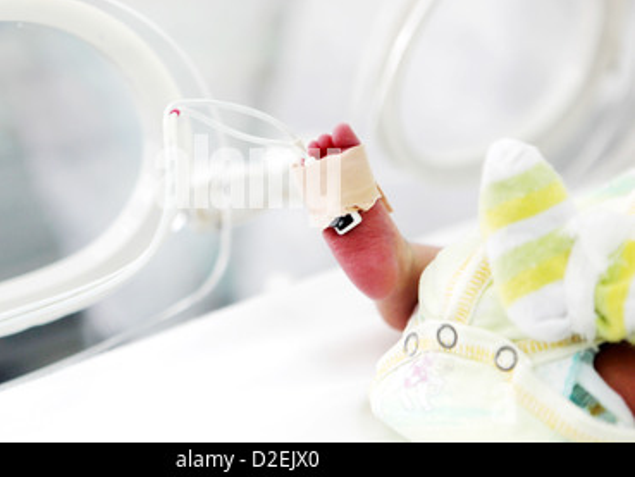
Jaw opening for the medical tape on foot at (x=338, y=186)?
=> ~1.0 in.
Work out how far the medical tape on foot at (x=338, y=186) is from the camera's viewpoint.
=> ~19.5 in.
